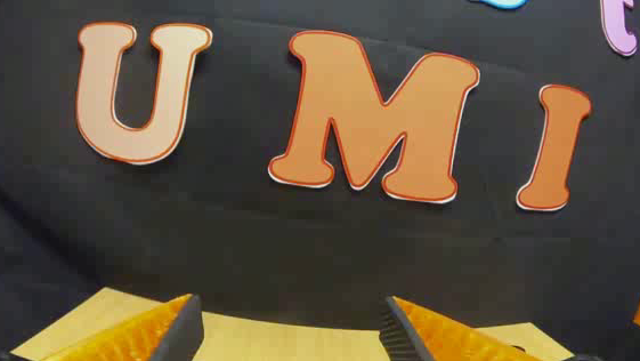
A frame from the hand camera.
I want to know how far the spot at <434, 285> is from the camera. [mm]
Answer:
800 millimeters
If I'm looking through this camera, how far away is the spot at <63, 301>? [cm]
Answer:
72.6 centimeters
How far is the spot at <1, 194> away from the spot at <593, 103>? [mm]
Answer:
1564 millimeters
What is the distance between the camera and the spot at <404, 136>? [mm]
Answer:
717 millimeters
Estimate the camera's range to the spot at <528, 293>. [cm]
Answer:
83.8 centimeters
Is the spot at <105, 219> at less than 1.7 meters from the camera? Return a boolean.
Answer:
True
